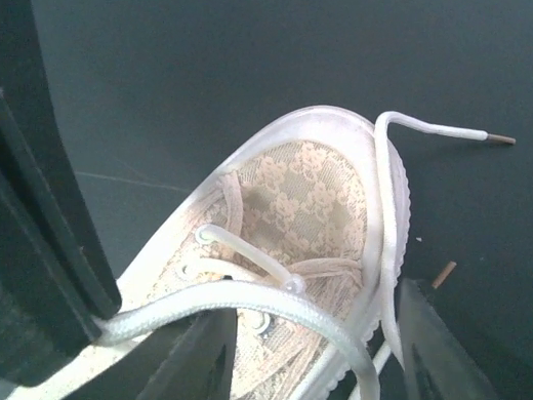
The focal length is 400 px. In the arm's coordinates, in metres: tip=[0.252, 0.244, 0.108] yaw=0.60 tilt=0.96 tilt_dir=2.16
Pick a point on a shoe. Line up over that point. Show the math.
Shoe: pixel (302, 216)
Spot straight below the gripper: (315, 330)
Offset right in the image: about -0.006 m
Offset up in the image: about 0.048 m
Image right, in the arm's axes = (cos(yaw), sin(yaw)) = (cos(0.60), sin(0.60)) = (0.825, 0.565)
Image up, in the arm's axes = (-sin(yaw), cos(yaw)) = (-0.565, 0.825)
Move = offset right * image right + offset up * image up = -0.006 * (0.825, 0.565) + 0.048 * (-0.565, 0.825) = (-0.032, 0.036) m
Target = tip + move = (0.252, 0.244) + (-0.032, 0.036) = (0.220, 0.280) m
Distance to move = sqrt((-0.032)^2 + 0.036^2) = 0.048 m
Lined up to begin with (within 0.02 m)? 0.048 >= 0.02, so no
